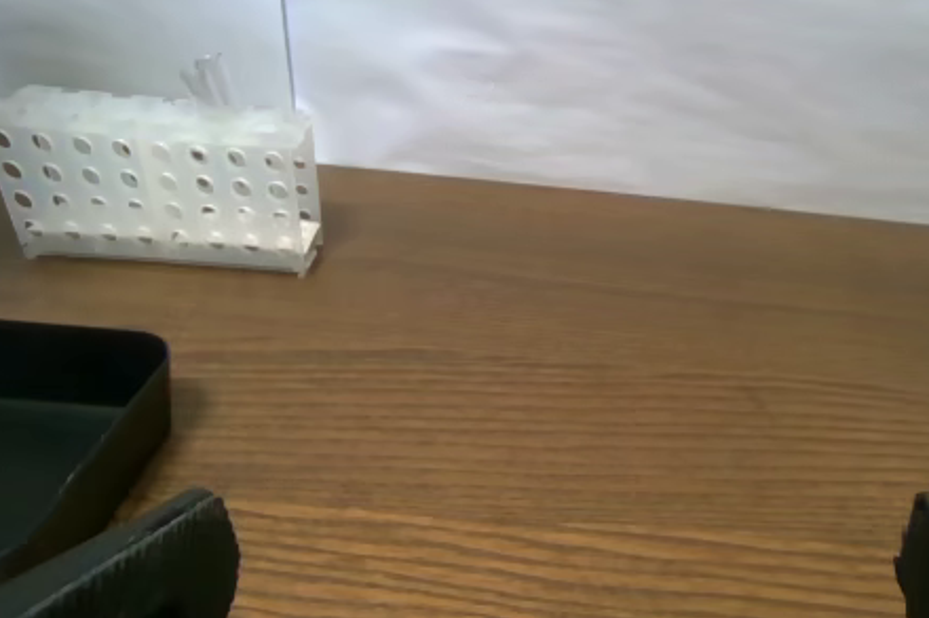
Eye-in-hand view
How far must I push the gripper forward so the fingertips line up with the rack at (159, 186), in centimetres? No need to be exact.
About 34 centimetres.
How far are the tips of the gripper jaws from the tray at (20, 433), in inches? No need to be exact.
About 13 inches.
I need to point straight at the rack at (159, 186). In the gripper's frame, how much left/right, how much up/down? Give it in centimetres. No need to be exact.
26 centimetres left, 5 centimetres down.
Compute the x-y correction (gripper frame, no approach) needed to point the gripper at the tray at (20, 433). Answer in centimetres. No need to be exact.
26 centimetres left, 12 centimetres down.
